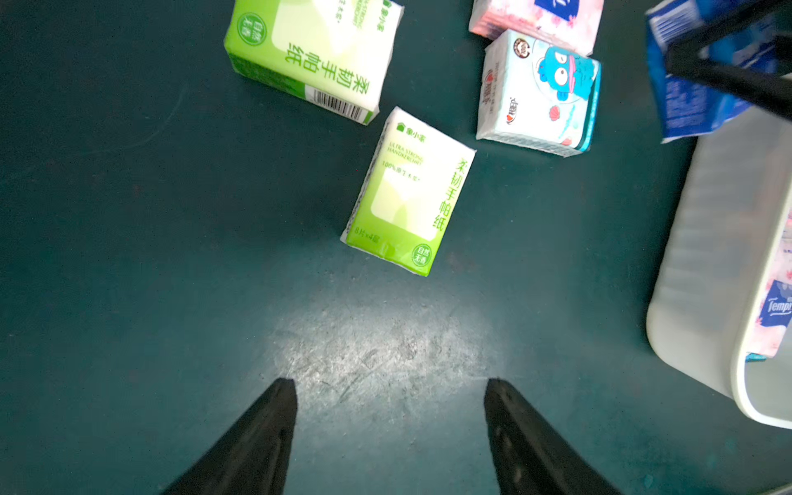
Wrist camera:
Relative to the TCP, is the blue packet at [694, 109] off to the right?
yep
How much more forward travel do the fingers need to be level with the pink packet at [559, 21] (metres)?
0.131m
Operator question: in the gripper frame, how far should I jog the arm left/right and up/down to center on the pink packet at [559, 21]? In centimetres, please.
right 9.5cm, up 12.1cm
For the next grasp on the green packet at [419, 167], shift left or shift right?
right
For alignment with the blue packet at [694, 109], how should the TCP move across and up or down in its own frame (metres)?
right 0.160m, up 0.081m
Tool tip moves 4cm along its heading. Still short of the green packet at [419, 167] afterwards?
yep
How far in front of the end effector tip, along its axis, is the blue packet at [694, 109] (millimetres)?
97mm
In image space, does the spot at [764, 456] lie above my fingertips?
nope
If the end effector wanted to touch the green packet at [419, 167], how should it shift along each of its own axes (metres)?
right 0.014m, up 0.054m, forward 0.085m
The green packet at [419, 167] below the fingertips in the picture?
nope
